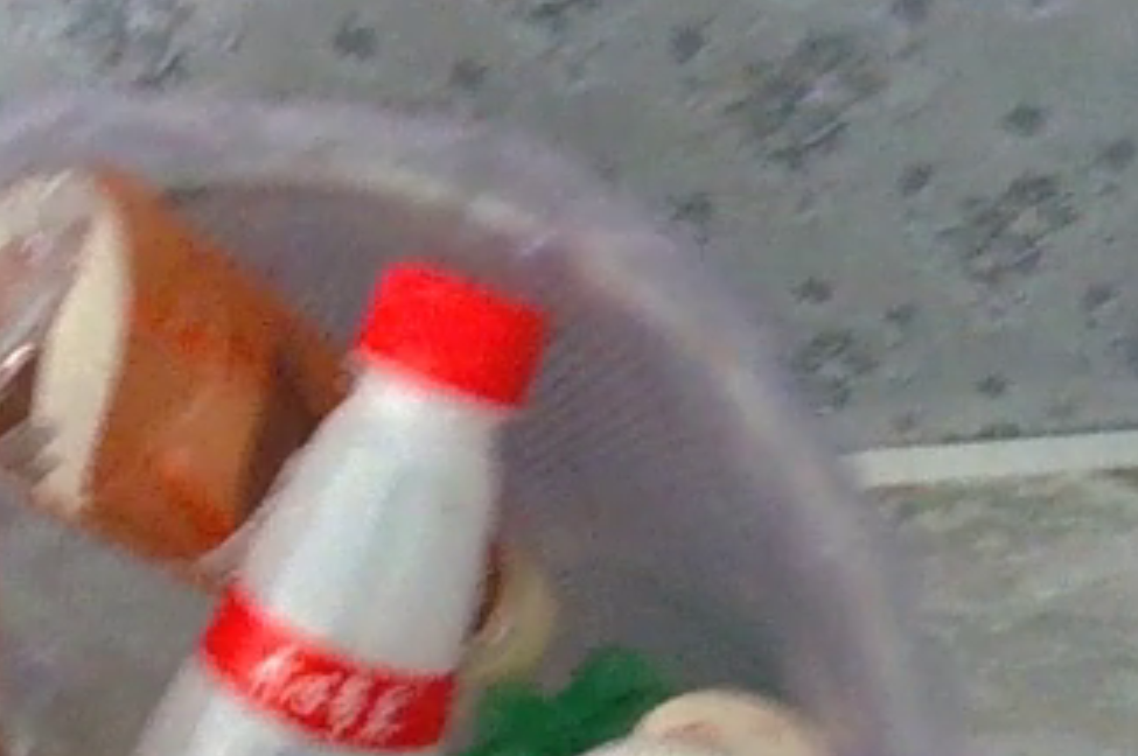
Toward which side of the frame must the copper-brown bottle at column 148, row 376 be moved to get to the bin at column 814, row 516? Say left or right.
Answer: Right
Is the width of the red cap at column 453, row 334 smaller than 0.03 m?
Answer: Yep
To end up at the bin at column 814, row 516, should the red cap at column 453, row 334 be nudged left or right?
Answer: Right
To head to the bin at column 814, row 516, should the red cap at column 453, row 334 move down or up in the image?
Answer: Down
